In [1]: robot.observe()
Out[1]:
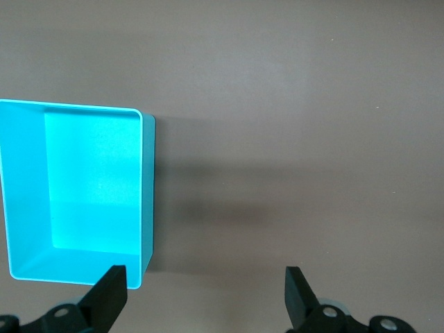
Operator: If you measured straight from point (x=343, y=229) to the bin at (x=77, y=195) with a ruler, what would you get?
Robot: About 56.1 cm.
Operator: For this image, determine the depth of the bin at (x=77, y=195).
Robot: About 55.9 cm.
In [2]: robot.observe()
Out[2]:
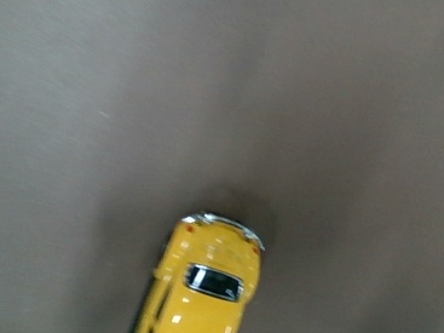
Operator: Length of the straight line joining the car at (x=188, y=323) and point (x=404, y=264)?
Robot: About 12.2 cm.
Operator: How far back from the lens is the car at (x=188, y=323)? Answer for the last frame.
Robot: About 20.1 cm.
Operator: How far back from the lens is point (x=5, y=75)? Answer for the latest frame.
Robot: About 20.5 cm.
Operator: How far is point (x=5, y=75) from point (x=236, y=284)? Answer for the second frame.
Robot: About 13.5 cm.
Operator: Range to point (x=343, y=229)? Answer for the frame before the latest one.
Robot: About 55.8 cm.
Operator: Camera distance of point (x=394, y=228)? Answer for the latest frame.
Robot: About 24.1 cm.
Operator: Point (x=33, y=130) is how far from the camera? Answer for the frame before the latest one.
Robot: About 50.2 cm.
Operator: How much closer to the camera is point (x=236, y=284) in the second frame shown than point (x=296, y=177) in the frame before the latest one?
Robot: 33.5 cm.
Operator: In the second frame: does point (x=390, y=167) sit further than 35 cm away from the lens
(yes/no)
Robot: No.
